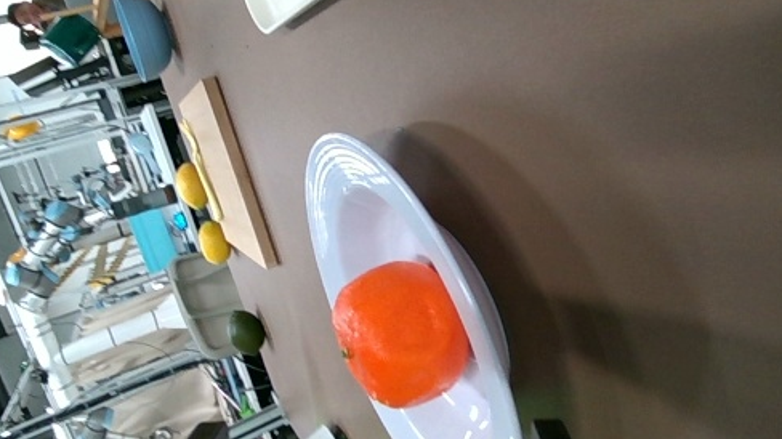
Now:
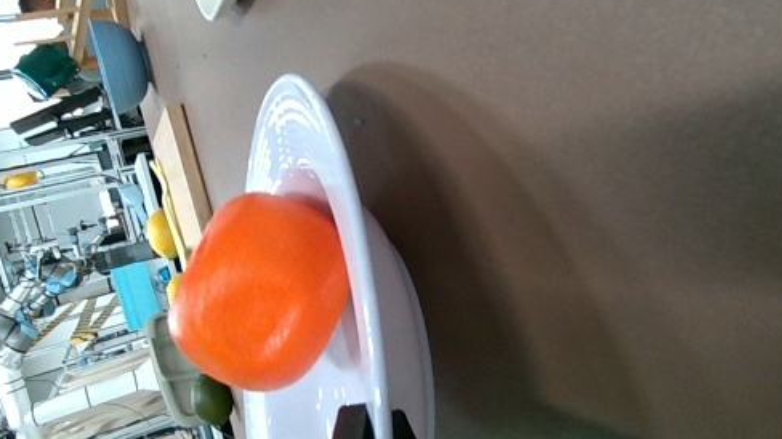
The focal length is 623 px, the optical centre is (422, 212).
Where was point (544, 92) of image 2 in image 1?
[529, 140]
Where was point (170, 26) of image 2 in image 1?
[202, 5]
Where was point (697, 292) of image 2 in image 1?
[609, 255]
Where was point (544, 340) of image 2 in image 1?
[532, 280]
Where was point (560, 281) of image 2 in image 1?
[541, 246]
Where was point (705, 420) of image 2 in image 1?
[616, 321]
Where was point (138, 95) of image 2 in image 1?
[164, 63]
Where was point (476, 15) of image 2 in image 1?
[487, 88]
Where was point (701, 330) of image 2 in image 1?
[612, 275]
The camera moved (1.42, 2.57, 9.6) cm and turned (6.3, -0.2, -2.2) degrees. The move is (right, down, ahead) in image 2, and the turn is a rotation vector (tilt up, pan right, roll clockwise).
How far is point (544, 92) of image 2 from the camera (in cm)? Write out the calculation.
Same point in image 1: (529, 140)
Lens distortion: small
Corrected for the turn = (529, 140) rotated by (-6.3, 0.2, 2.2) degrees = (532, 213)
Shift in y = 213 - 92 = 121 px
Pixels from centre = 213 - 212 = 1 px
Depth = (focal length * move down - pixels from centre * move ahead) / shift = (623 * 2.57 - 1 * 9.6) / 121 = (1601.11 - 9.6) / 121 = 1591.51 / 121 = 13.2 cm
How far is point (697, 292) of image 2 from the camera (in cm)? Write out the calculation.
Same point in image 1: (609, 255)
Lens distortion: small
Corrected for the turn = (609, 255) rotated by (-6.3, 0.2, 2.2) degrees = (611, 332)
Shift in x = 611 - 697 = -86 px
Pixels from centre = 611 - 422 = 189 px
Depth = (focal length * move right - pixels from centre * move ahead) / shift = (623 * 1.42 - 189 * 9.6) / (-86) = (884.66 - 1814.4) / (-86) = -929.74 / (-86) = 10.8 cm
